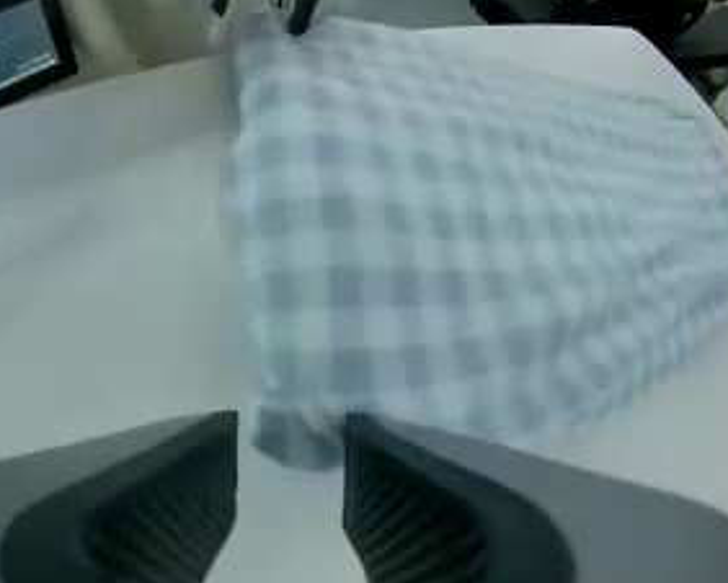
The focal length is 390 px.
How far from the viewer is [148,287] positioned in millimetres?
128

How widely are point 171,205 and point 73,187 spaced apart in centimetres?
4.2

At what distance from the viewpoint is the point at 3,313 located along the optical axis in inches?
4.08

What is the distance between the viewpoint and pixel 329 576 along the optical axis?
0.11m

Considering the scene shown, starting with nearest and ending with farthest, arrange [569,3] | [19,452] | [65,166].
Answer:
[19,452]
[65,166]
[569,3]

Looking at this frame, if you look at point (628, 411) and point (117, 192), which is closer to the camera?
point (117, 192)

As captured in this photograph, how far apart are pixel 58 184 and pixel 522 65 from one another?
328 millimetres

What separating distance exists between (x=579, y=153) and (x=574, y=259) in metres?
0.10

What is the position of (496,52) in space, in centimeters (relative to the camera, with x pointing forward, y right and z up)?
(27.4, 11.2, 18.4)

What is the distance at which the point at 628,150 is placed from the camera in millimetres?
289

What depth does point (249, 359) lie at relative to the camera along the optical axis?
134 mm

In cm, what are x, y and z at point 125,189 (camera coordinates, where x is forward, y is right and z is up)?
(13.4, -9.5, 3.9)

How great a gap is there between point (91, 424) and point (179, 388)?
1.26 inches

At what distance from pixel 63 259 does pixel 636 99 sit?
49.3cm

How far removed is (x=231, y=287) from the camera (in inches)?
5.49

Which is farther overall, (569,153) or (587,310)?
(569,153)

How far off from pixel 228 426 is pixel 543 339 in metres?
0.14

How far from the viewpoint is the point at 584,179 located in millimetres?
243

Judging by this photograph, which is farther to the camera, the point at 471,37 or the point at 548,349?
the point at 471,37

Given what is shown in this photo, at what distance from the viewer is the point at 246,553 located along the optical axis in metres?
0.11

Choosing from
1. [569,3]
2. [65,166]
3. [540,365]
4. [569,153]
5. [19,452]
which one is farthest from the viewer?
[569,3]

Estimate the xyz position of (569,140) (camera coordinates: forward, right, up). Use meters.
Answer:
(0.254, 0.148, 0.101)

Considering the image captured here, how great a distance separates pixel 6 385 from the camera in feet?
0.32
